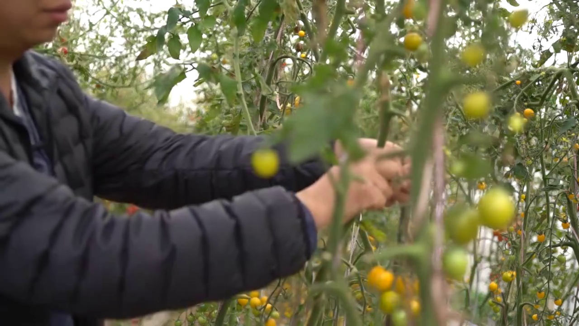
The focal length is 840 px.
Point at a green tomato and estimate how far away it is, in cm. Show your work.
Pixel: (461, 224)
Edge pixels: (459, 203), (463, 244)
Span in pixels = √((463 - 459)² + (244 - 203)²) = 41 px
Actual span ≈ 3.0 cm
Distance = focal length · actual span / span in pixels = 840 · 3.0 / 41 = 61.5 cm
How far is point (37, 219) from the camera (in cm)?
74.8
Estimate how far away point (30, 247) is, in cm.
74.1
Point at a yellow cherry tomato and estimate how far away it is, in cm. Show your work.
Pixel: (496, 208)
Edge pixels: (495, 187), (497, 229)
Span in pixels = √((497 - 495)² + (229 - 187)²) = 42 px
Actual span ≈ 3.0 cm
Distance = focal length · actual span / span in pixels = 840 · 3.0 / 42 = 60.0 cm
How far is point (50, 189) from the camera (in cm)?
76.1
